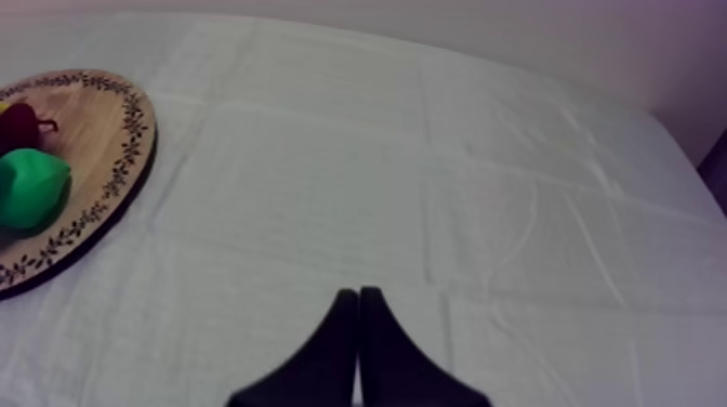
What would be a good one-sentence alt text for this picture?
A dark gripper points over a mostly empty, white-covered table with a round, leaf-bordered wooden board of colourful items at the left edge.
How far back from the lens is the board at (96, 141)?
About 31.9 cm
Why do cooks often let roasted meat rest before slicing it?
Resting helps the meat keep more of its juices when it's cut.
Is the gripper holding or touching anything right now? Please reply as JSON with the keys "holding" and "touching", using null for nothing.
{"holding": null, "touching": null}
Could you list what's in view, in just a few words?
Covered table, round patterned board, green and dark red objects, a bit of yellow, dark gripper tips
